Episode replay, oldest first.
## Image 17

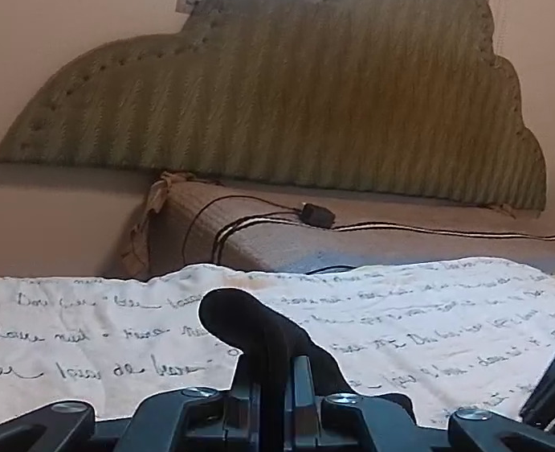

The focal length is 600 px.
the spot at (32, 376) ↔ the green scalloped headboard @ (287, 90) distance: 1.23 meters
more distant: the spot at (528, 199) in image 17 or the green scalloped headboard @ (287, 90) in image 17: The spot at (528, 199) in image 17
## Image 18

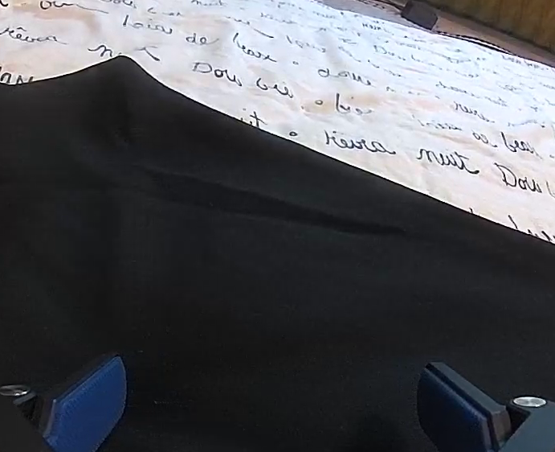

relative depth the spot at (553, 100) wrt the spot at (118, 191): 0.46 meters
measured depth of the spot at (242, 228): 0.22 meters
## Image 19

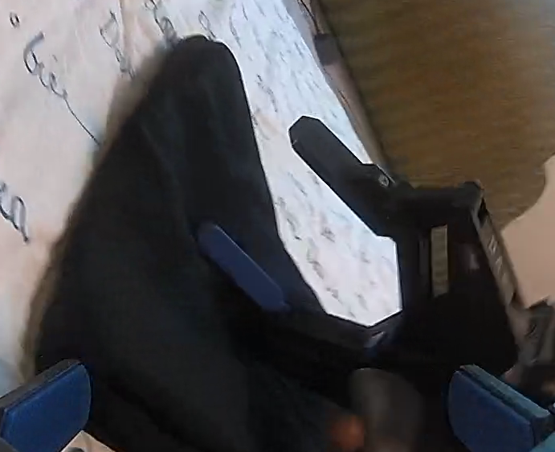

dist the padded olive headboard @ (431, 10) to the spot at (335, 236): 1.24 meters
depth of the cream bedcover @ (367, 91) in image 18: 0.42 meters
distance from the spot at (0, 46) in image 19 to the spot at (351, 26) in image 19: 1.57 meters
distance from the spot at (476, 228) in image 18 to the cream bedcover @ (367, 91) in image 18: 0.18 meters
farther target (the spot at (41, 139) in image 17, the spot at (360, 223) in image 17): The spot at (360, 223) in image 17
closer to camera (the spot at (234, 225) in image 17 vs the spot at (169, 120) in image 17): The spot at (234, 225) in image 17
